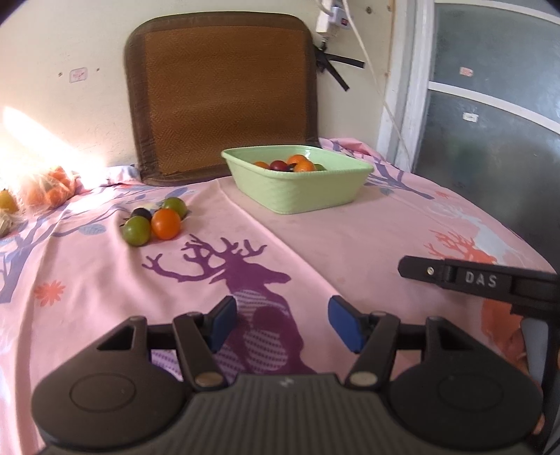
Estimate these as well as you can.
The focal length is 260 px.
Taking depth into account, pixel column 263, row 109 and pixel column 134, row 44 are 29.3 centimetres apart.
The 3D distance between pixel column 443, row 116 and pixel column 313, row 364 comes to 67.3 centimetres.
Pixel column 142, row 342 and pixel column 222, row 50 sit about 49.5 centimetres from each other.
Between pixel column 313, row 364 and pixel column 456, row 245, the one closer to the camera is pixel column 313, row 364.
Along the camera's viewing axis, pixel column 222, row 50 is 37.6 centimetres out.
From where the picture was taken, pixel column 134, row 44 is about 29.2 centimetres away.
Of pixel column 142, row 342 and pixel column 443, row 116, the shallower in depth is pixel column 142, row 342.
